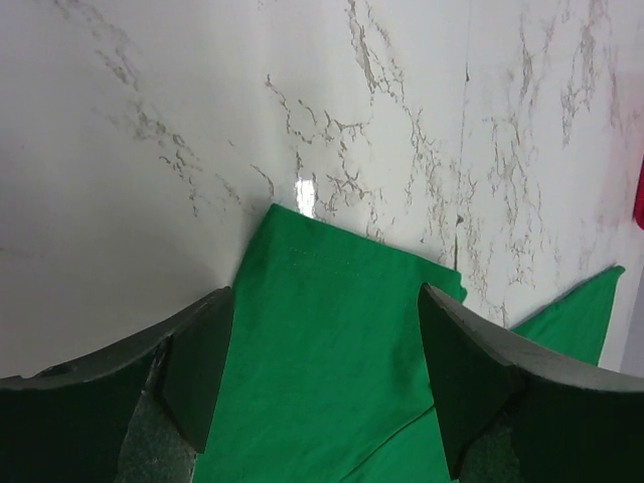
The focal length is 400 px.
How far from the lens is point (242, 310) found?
15.7 centimetres

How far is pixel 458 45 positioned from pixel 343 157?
0.321 feet

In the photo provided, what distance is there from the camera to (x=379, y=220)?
0.655 ft

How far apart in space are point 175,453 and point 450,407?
0.072 metres

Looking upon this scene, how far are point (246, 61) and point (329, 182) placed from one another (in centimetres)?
6.0

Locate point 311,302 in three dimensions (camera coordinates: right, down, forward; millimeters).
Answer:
(-7, 27, 179)

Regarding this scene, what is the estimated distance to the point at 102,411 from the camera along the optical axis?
0.208 ft

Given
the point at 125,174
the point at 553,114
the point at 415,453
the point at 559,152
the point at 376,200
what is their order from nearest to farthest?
1. the point at 125,174
2. the point at 376,200
3. the point at 415,453
4. the point at 553,114
5. the point at 559,152

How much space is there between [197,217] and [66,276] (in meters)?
0.044

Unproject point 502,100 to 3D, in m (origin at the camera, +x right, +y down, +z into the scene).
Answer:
(0.111, -0.091, 0.249)

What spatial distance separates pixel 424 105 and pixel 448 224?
0.074m

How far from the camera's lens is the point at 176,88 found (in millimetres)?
125

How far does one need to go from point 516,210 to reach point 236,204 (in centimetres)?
22.7

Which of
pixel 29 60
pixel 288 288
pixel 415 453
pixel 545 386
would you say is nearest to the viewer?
pixel 545 386

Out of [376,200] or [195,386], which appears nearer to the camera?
[195,386]

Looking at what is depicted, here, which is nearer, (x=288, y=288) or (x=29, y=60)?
(x=29, y=60)

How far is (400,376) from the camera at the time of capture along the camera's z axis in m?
0.235

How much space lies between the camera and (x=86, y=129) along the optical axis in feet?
0.369

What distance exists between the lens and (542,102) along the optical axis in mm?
282

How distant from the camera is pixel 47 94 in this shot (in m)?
0.105

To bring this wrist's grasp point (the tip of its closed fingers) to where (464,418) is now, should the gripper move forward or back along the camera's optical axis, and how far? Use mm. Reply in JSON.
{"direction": "back", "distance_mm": 52}

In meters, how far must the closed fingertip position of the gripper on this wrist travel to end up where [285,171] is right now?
0.050

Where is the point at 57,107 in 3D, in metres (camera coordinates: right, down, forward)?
(-0.074, -0.037, 0.107)

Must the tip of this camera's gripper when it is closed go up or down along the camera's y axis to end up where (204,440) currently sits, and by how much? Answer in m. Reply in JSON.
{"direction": "down", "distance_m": 0.040}

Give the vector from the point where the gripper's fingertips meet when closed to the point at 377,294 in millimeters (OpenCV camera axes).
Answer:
(28, 8, 55)

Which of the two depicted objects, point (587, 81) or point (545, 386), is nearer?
point (545, 386)

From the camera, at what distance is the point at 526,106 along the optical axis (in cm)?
26.9
